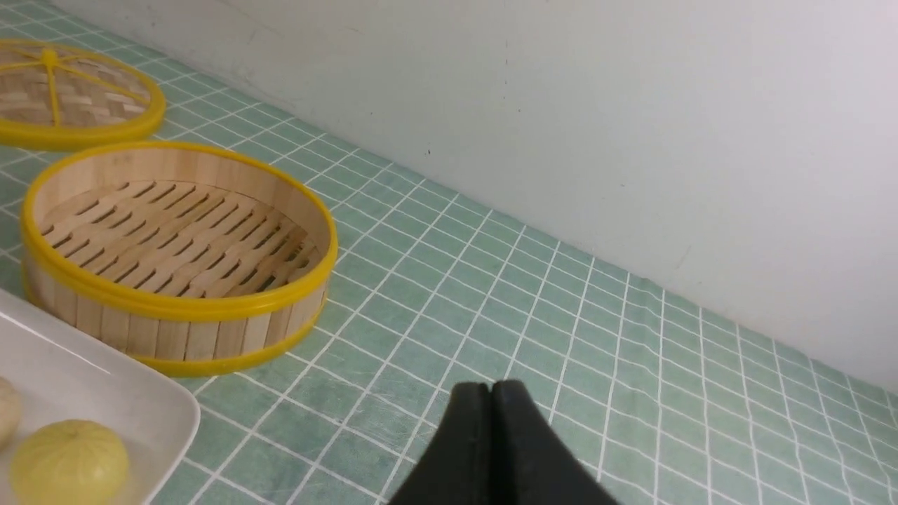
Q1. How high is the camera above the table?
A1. 36.1 centimeters

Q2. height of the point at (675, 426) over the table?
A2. 0.0 centimeters

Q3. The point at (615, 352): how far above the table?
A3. 0.0 centimeters

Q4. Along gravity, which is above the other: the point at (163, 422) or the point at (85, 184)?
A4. the point at (85, 184)

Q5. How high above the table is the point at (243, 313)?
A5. 5.7 centimeters

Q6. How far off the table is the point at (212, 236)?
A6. 2.8 centimeters

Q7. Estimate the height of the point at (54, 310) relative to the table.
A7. 2.5 centimeters

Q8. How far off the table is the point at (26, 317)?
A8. 2.0 centimeters

